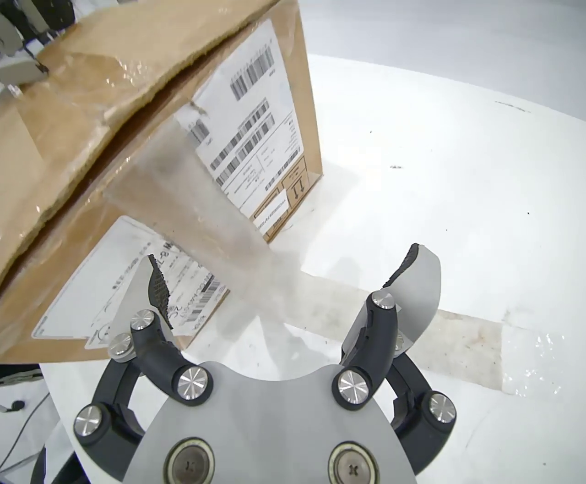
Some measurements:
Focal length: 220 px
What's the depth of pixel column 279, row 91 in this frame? 137 millimeters.
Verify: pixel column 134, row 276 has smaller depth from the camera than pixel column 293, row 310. Yes.
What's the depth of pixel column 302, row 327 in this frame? 192 millimeters.
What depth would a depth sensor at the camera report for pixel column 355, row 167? 238 millimeters.
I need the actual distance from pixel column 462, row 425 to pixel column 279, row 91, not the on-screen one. 258 millimeters.
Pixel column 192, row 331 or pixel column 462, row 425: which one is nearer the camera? Pixel column 462, row 425.
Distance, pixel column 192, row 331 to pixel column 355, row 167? 232 millimeters.
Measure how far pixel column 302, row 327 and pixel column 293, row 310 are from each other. 17 millimeters.
